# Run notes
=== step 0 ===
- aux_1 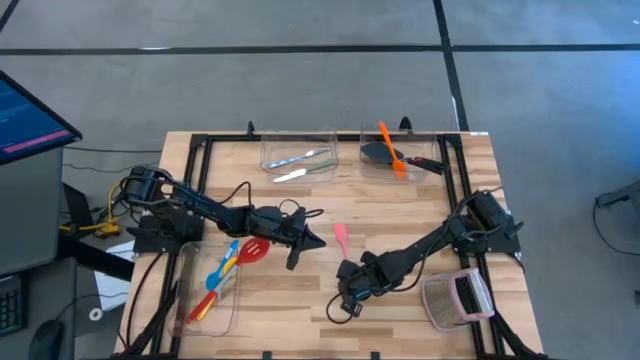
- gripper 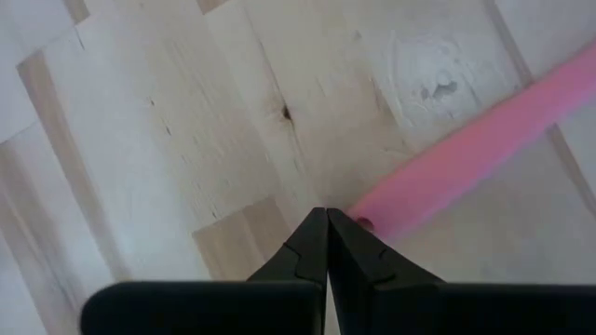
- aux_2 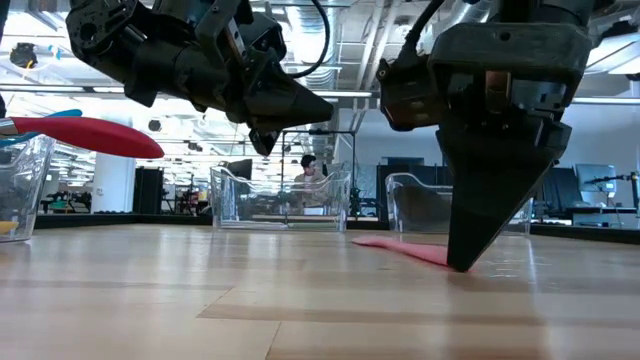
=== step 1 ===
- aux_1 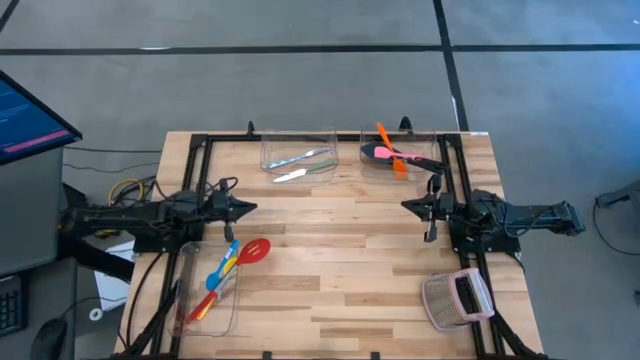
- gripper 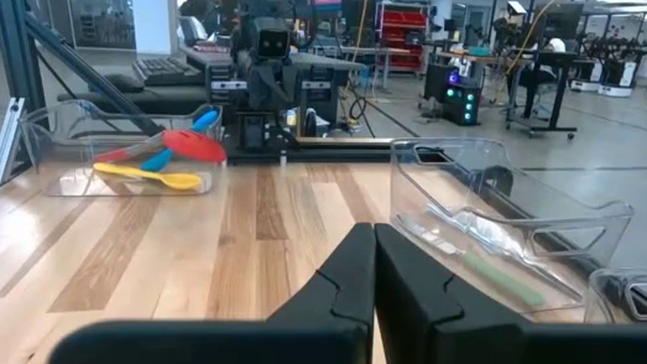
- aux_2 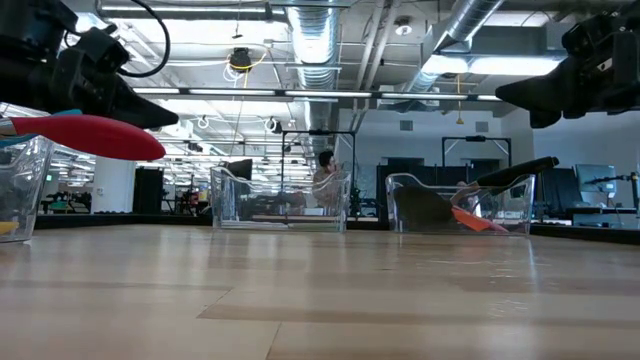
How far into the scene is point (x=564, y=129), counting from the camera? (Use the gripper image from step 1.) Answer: approx. 4.669 m
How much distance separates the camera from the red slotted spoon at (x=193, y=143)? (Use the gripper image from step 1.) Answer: approx. 0.493 m
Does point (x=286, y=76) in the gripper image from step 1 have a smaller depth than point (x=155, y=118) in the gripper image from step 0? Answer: no
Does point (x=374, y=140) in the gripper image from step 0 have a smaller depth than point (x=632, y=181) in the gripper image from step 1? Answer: yes
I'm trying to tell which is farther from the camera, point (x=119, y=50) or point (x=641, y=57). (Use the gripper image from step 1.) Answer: point (x=641, y=57)
